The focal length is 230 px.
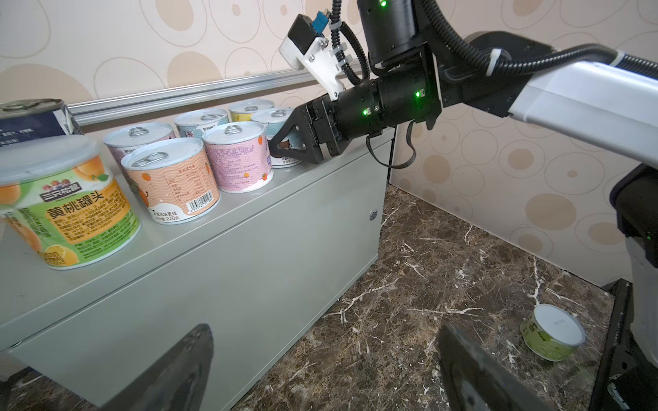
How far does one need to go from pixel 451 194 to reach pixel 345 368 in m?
0.676

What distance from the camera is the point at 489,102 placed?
221 mm

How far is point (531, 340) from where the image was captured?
45.3cm

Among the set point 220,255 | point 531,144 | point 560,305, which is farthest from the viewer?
point 531,144

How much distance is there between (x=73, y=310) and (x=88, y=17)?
0.423 m

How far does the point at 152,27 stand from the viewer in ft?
1.328

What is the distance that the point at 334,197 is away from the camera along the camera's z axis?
0.397m

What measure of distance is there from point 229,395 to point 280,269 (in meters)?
0.228

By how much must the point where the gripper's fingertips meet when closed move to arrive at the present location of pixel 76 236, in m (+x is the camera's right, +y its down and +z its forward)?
(-0.205, -0.027, 0.096)

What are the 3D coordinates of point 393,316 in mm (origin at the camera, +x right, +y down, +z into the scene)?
(155, 238, 524)

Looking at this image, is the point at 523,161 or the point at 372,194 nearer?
the point at 372,194

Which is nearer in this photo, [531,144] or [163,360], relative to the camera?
[163,360]

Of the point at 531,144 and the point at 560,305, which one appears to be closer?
the point at 560,305

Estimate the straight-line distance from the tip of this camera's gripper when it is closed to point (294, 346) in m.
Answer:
0.455

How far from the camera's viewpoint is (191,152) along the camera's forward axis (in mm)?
232

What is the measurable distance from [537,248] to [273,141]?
2.749 ft

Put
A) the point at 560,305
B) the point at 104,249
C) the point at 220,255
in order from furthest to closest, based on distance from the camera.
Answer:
the point at 560,305, the point at 220,255, the point at 104,249

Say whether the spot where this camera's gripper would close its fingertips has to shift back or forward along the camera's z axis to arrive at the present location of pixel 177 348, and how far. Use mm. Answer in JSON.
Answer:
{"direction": "back", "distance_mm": 18}

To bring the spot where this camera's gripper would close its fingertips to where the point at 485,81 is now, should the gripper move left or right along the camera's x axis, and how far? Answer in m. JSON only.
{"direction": "right", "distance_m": 0.146}

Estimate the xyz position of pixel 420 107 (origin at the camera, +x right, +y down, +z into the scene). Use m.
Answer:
(0.100, -0.096, 0.243)

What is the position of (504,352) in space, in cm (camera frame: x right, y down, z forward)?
(35.5, 27.5, 45.7)

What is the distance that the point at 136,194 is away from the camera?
0.291 m

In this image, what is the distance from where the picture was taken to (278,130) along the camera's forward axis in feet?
1.039

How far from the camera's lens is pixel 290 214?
33.4 centimetres

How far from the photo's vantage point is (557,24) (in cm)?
50.7

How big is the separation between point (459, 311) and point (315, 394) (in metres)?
0.357

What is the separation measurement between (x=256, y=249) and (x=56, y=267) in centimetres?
17.9
